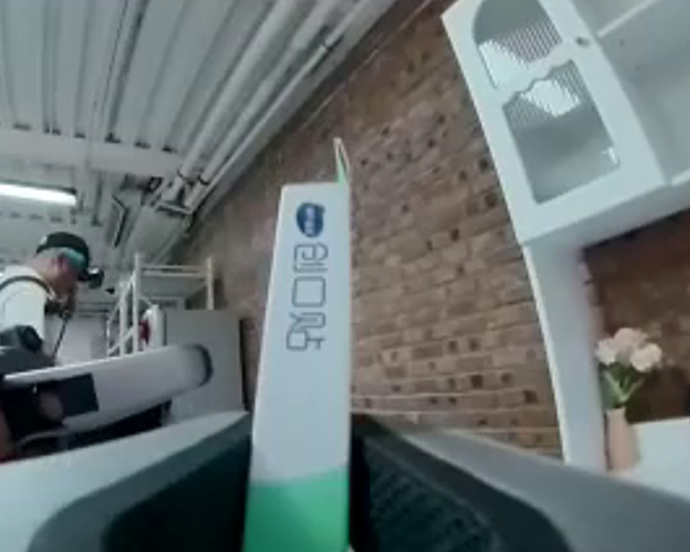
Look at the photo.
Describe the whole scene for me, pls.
A gripper's jaws are around an upright white and green carton in a room with a brick wall and a white corrugated ceiling. A white cabinet with glass-paned doors stands on the right, with pale flowers in a vase beside it. On the left, a person in a dark cap with gear on their head stands near a white shelving rack.

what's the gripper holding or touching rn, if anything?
It's holding a slim white carton with a green lower end.

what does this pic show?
A close-up wrist view of a white and green carton between gripper jaws, with a brick wall, a white cabinet and a person in a cap behind it.

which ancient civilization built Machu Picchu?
The Inca

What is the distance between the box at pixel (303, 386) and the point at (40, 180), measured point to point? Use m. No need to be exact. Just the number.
4.1

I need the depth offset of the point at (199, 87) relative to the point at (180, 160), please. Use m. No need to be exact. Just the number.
-0.6

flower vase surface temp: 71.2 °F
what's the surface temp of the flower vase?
The vase's surface temp is 71.2 °F.

